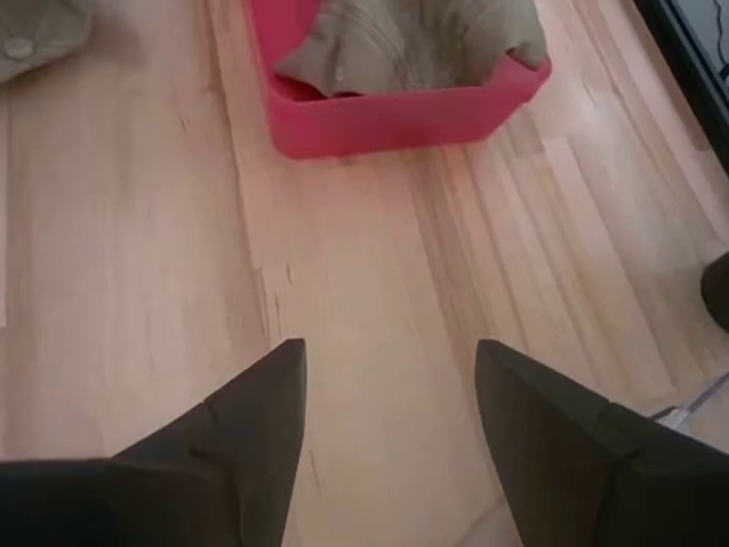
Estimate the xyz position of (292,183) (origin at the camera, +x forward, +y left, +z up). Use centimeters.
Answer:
(33.1, 4.9, 6.1)

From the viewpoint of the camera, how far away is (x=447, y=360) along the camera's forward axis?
306 mm

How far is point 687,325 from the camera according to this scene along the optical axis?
0.349 meters

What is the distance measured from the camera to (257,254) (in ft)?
1.011

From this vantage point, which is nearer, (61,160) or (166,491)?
(166,491)

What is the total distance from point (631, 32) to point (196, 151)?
401 millimetres

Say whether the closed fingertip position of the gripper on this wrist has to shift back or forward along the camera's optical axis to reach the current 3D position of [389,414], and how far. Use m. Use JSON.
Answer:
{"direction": "forward", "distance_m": 0.179}

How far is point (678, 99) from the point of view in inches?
16.98

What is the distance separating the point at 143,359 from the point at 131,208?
96 mm

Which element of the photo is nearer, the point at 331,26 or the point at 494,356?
the point at 494,356

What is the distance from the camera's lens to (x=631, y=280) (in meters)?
0.354

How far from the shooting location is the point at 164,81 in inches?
13.47

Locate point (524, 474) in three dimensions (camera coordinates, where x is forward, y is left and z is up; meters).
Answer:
(0.083, -0.027, -0.034)

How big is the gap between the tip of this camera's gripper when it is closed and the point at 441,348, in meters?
0.205

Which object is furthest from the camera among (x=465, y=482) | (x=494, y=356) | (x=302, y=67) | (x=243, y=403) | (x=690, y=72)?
(x=690, y=72)

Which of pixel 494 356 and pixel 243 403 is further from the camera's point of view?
pixel 494 356

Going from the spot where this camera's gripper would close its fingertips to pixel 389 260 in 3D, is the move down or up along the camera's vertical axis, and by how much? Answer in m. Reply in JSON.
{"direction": "up", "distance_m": 0.027}

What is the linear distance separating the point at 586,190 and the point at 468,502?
241mm

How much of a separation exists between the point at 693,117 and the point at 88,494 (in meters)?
0.516

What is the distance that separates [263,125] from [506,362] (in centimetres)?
29.5

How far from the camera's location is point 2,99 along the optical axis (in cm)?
31.4

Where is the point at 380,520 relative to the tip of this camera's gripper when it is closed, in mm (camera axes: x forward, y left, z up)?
(157, -1, -115)

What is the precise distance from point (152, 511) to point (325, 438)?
9.83 inches

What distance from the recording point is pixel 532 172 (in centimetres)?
37.2

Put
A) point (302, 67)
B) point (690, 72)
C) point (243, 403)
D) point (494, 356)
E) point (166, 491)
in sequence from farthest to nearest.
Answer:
point (690, 72) > point (302, 67) > point (494, 356) > point (243, 403) > point (166, 491)

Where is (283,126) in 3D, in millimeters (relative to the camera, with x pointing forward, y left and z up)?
(304, 50, 91)

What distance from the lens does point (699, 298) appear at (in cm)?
35.9
